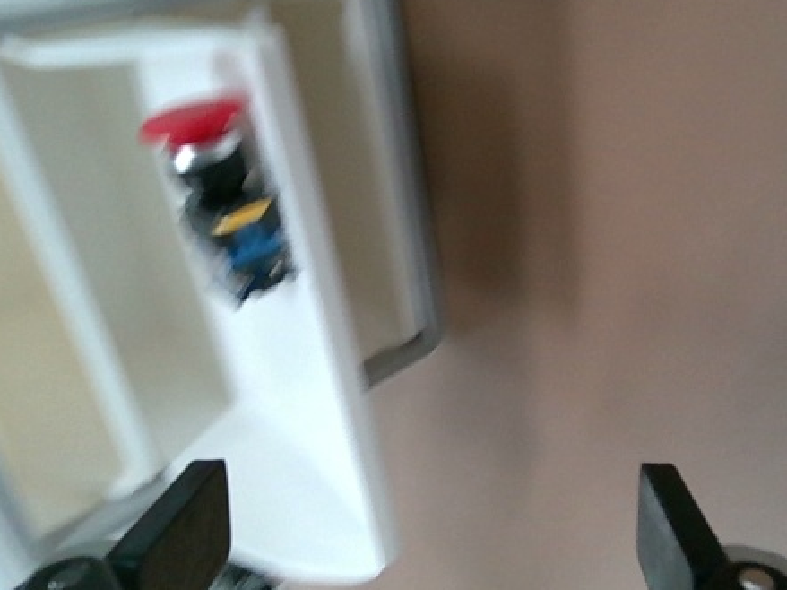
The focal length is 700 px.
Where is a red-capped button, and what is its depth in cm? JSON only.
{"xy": [194, 122], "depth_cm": 26.6}
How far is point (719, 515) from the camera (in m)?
0.361
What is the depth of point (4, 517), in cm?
36.2
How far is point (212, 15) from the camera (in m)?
0.364
